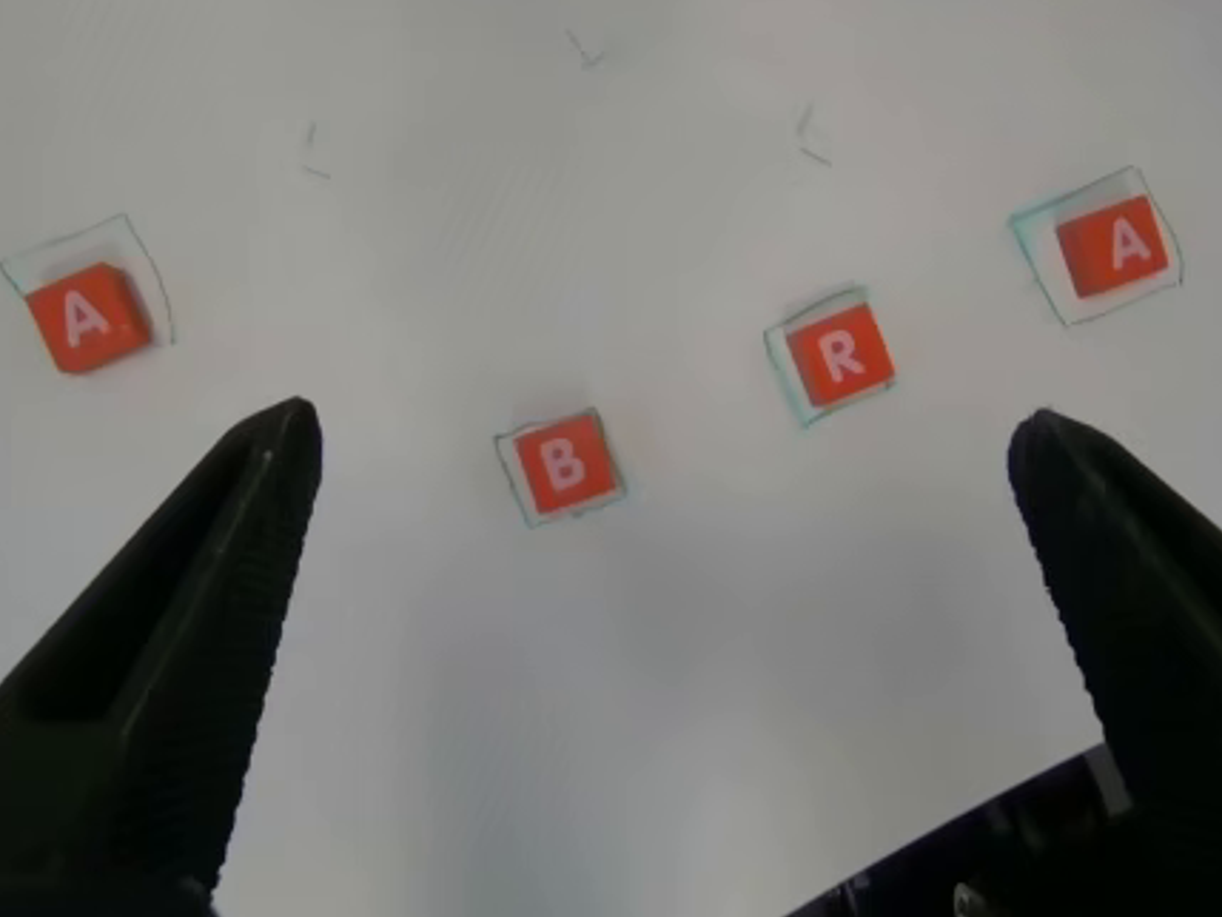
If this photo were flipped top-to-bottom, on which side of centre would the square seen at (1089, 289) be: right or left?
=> right
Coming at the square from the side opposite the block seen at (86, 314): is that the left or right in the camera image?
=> right
